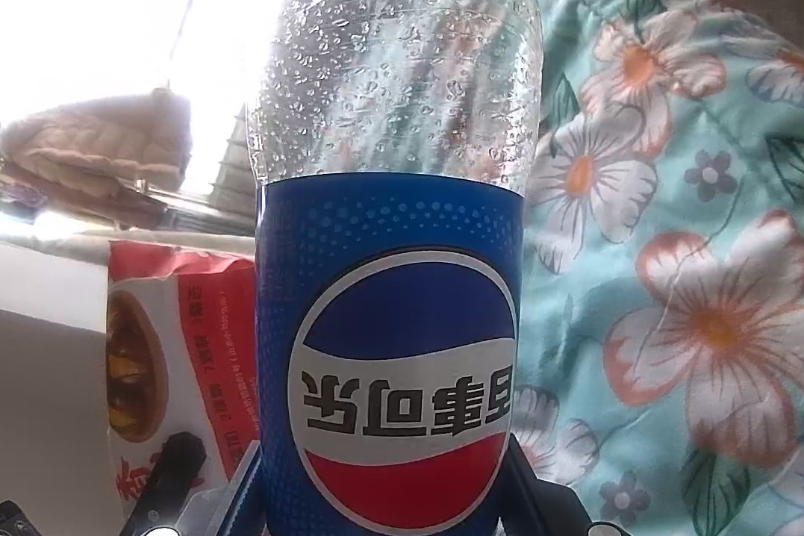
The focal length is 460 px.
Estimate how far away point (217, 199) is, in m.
2.592
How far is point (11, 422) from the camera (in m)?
1.235
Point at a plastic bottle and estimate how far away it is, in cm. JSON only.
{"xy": [393, 119], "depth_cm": 8.1}
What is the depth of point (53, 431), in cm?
133.3
